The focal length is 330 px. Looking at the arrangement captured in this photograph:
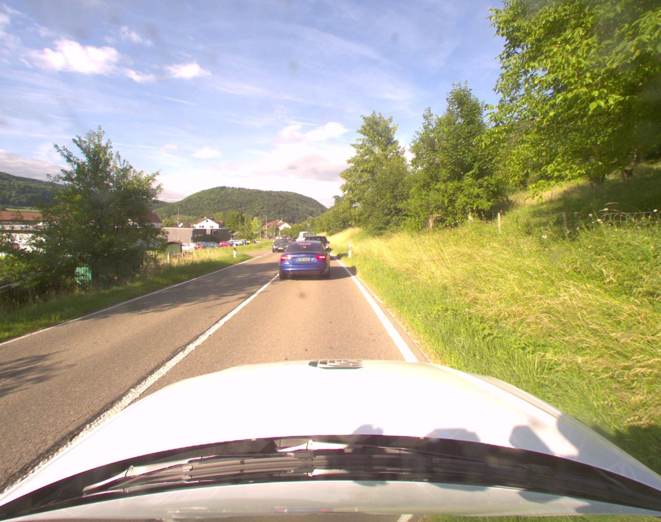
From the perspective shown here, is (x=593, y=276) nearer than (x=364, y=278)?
Yes

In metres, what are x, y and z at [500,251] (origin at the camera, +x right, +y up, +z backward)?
(4.66, 0.26, -8.99)

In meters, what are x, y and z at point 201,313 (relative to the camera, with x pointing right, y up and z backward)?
(-2.60, -1.04, -6.73)

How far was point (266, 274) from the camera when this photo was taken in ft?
44.8

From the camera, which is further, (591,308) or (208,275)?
(208,275)

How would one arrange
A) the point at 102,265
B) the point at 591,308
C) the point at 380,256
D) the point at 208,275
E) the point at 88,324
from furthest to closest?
the point at 380,256
the point at 208,275
the point at 102,265
the point at 88,324
the point at 591,308

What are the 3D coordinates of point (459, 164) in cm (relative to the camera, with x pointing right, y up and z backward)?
(667, 494, -1658)

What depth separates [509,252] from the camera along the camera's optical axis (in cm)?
804

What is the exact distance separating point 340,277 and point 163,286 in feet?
19.5

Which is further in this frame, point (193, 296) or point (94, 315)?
point (193, 296)

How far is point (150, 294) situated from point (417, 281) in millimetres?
7414

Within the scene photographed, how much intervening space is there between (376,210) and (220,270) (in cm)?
1722

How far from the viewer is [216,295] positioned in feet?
28.9

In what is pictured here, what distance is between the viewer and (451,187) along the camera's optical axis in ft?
52.5

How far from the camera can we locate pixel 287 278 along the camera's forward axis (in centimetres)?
1184

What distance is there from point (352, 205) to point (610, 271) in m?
34.2

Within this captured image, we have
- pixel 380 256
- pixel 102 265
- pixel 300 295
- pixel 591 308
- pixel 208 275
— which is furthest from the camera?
pixel 380 256

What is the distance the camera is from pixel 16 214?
937 centimetres

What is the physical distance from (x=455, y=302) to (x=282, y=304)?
370 centimetres

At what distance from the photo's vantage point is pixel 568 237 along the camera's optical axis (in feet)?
27.4

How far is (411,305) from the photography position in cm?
684

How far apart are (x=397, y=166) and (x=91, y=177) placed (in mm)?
23363

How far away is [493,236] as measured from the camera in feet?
37.1
